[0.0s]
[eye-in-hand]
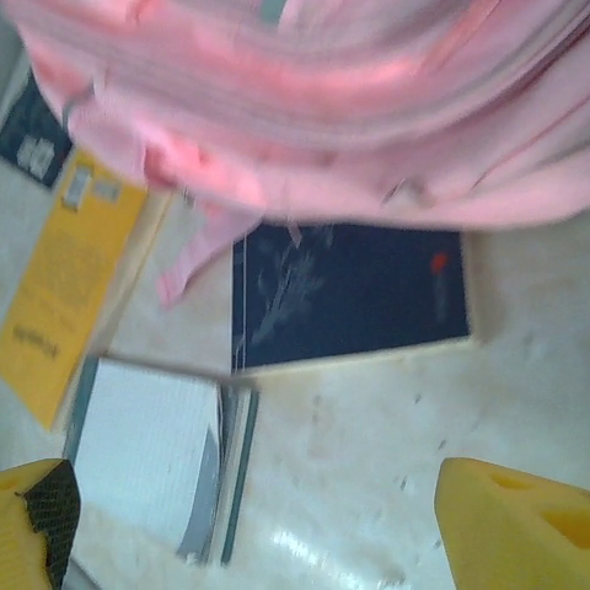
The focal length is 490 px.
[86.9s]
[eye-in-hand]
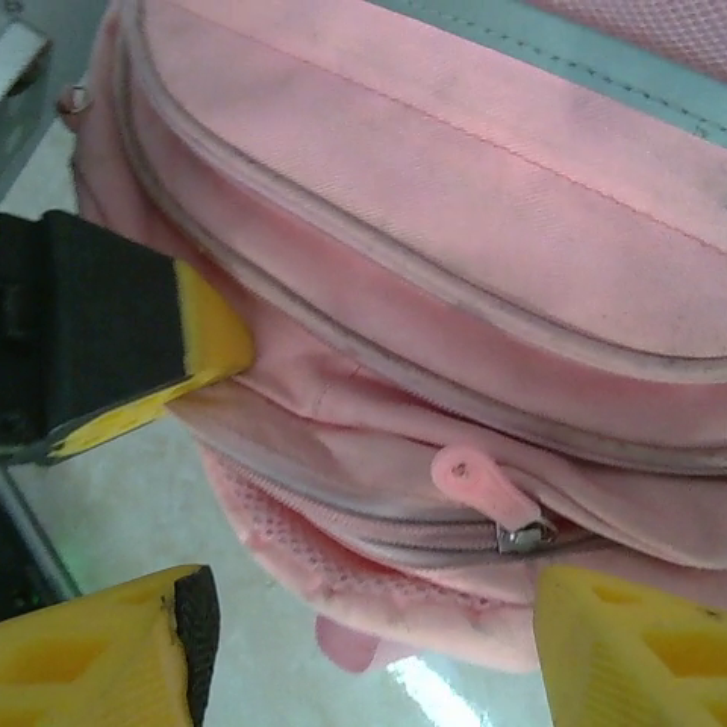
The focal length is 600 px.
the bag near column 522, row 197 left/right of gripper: right
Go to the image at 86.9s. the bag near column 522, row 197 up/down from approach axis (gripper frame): up by 0.049 m
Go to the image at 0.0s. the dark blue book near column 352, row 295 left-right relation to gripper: right
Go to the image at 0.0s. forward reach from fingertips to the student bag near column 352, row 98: 0.109 m
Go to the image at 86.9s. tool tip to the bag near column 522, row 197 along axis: 0.072 m
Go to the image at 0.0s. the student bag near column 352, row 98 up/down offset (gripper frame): up by 0.063 m
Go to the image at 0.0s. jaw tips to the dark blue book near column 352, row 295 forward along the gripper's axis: 0.140 m
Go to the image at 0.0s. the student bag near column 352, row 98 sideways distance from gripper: right by 0.033 m
